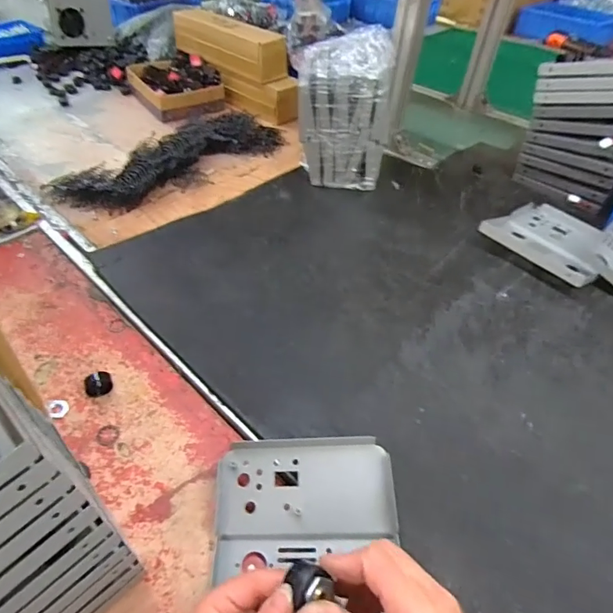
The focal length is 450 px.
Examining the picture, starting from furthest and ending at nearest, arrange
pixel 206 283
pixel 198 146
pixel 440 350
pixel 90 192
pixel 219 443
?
1. pixel 198 146
2. pixel 90 192
3. pixel 206 283
4. pixel 440 350
5. pixel 219 443

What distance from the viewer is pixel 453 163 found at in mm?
906

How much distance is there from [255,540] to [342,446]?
0.374 ft

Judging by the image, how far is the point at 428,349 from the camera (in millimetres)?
546

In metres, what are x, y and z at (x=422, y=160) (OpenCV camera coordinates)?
(0.225, -0.286, 0.916)

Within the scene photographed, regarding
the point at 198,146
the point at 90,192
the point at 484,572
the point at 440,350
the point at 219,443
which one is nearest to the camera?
the point at 484,572

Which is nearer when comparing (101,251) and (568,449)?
(568,449)

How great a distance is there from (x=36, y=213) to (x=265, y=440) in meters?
0.534

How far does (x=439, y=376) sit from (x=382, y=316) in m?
0.112

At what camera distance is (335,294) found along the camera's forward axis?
61.9 cm

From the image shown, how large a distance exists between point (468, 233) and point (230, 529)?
55.8 centimetres

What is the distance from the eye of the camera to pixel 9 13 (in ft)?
6.091

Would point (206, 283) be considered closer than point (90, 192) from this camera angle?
Yes

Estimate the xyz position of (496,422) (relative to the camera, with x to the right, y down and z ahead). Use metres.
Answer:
(0.192, 0.120, 0.477)

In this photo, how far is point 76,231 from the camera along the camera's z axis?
669mm

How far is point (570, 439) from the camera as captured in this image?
0.476 m

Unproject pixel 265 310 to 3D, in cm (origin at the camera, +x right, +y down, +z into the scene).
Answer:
(-5.5, 0.7, 57.8)

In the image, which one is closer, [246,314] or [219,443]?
[219,443]

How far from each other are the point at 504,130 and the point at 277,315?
0.771 metres

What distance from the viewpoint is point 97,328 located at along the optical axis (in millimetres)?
557

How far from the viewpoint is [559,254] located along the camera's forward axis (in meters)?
0.690

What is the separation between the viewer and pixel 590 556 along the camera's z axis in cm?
39.3

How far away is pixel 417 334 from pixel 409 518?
0.224 metres
